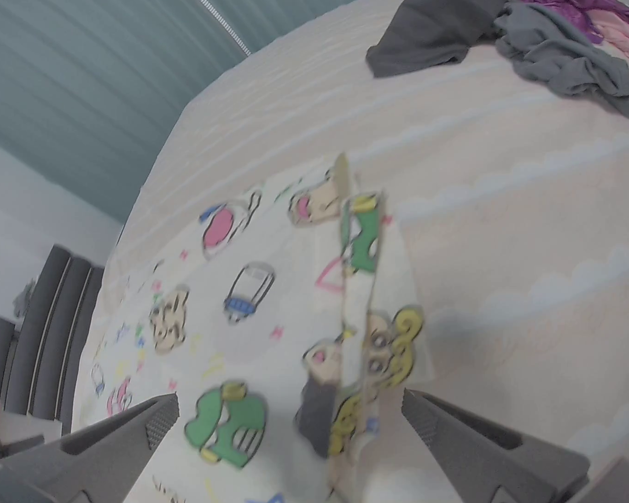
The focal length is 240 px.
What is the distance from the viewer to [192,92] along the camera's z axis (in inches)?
45.05

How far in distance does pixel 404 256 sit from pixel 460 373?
0.071m

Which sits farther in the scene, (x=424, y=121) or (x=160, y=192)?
(x=160, y=192)

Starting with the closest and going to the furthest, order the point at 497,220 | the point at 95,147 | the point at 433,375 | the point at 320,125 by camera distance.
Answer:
the point at 433,375 → the point at 497,220 → the point at 320,125 → the point at 95,147

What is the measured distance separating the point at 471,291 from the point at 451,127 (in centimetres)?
13.9

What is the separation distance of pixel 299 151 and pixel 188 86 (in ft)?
4.552

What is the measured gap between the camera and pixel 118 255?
0.409 m

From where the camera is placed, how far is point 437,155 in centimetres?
16.6

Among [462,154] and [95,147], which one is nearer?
[462,154]

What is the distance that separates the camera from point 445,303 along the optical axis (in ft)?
0.381

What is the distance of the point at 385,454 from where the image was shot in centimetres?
8.7

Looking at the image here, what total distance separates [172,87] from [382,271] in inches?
62.45

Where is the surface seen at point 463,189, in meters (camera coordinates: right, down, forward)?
(0.098, -0.042, 0.144)

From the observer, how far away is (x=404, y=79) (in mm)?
239

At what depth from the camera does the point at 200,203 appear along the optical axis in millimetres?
303

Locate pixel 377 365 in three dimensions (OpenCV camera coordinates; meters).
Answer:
(0.034, 0.058, 0.114)

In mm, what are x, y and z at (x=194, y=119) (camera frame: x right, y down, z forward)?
(-365, -426, 649)

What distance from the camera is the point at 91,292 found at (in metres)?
1.259

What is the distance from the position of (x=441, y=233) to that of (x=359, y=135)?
0.430 ft

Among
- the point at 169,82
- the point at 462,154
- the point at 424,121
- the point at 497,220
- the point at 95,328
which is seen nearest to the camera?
the point at 497,220

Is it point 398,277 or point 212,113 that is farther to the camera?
point 212,113

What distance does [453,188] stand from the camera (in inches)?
5.81

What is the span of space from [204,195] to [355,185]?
0.223 m
